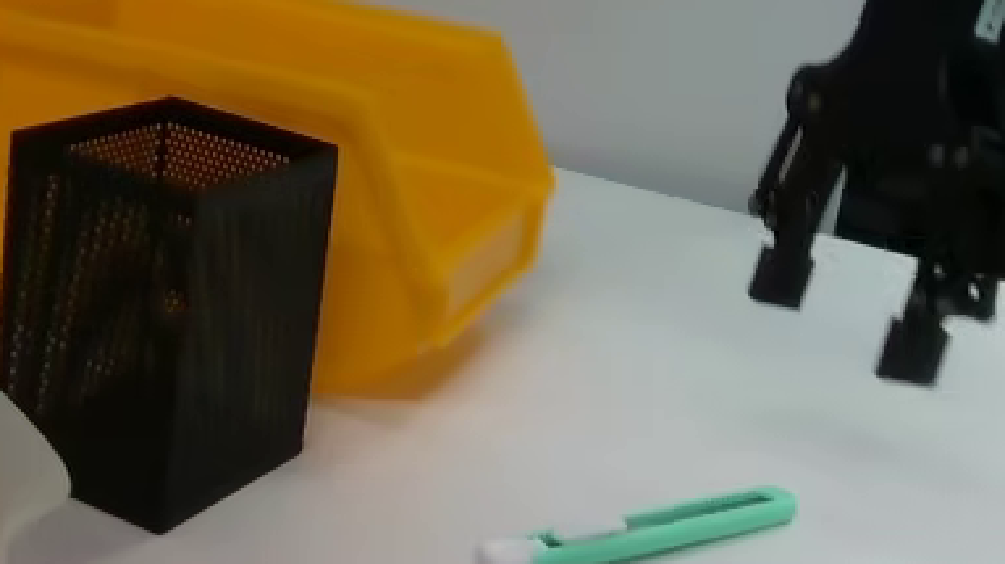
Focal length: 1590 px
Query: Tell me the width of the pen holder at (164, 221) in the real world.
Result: around 9.5 centimetres
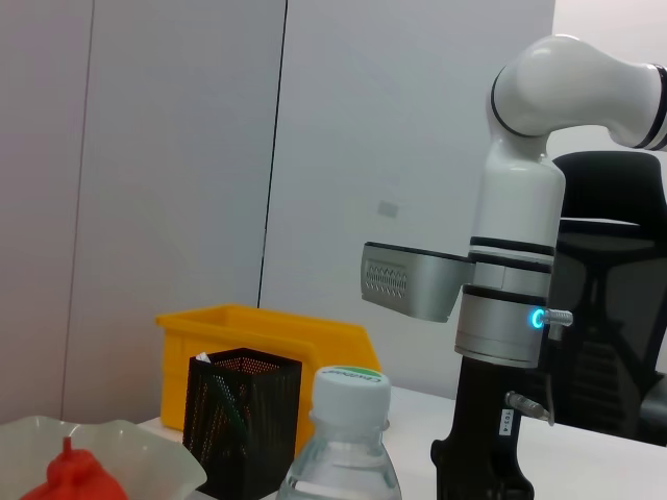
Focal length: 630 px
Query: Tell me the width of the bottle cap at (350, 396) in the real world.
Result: around 3.1 centimetres
